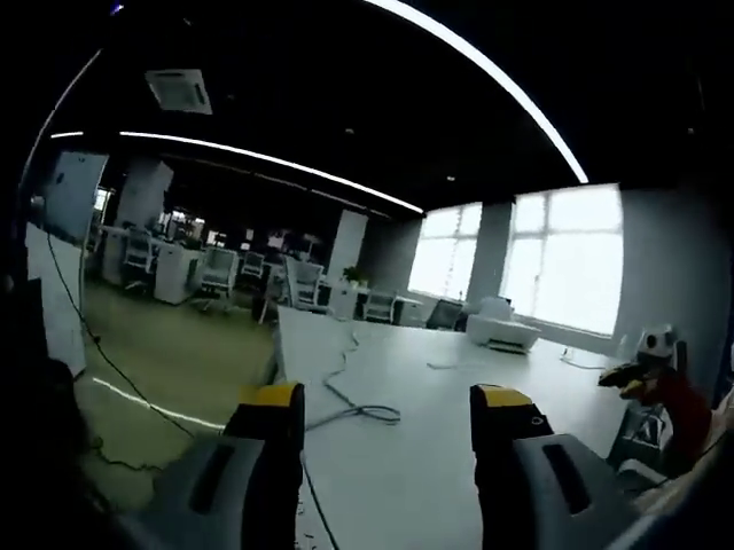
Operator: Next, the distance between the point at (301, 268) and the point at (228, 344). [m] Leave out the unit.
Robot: 1.40
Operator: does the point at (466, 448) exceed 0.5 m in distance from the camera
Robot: no
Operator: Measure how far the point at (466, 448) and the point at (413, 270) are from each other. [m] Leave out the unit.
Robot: 4.78
